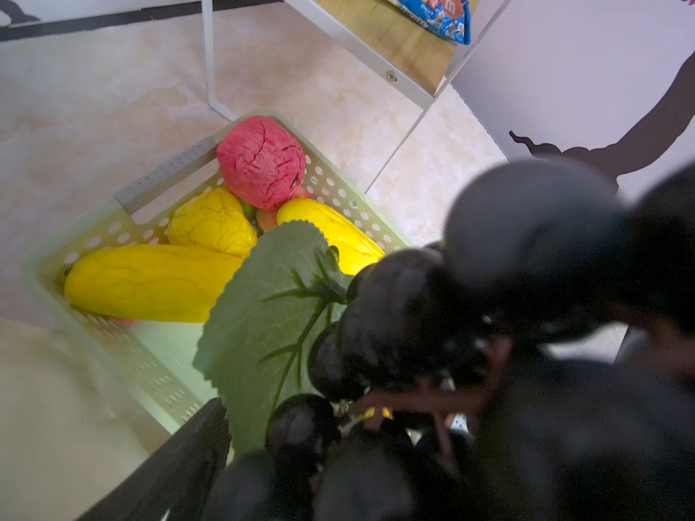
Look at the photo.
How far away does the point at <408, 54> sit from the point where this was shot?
Around 0.221 m
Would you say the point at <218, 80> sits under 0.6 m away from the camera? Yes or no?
Yes
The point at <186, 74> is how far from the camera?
Around 0.332 m
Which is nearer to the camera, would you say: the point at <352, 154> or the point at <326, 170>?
The point at <326, 170>
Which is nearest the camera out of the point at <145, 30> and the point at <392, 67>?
The point at <392, 67>
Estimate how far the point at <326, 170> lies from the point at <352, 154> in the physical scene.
Around 0.129 m
